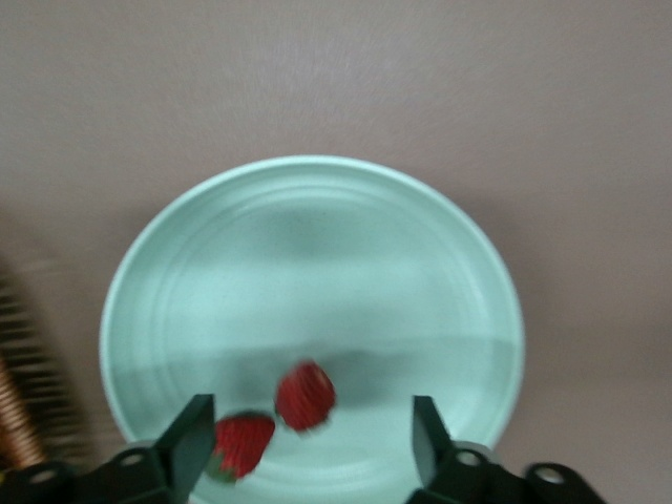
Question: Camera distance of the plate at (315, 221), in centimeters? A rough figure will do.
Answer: That's 19 cm.

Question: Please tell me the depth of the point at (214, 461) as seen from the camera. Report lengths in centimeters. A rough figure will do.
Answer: The camera is 20 cm from the point at (214, 461).

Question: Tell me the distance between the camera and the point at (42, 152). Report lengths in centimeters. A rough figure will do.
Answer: 19 cm from the camera.

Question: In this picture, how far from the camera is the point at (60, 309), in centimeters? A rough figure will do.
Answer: I'd say 21 cm.

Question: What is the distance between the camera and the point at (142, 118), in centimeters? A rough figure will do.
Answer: Looks like 19 cm.

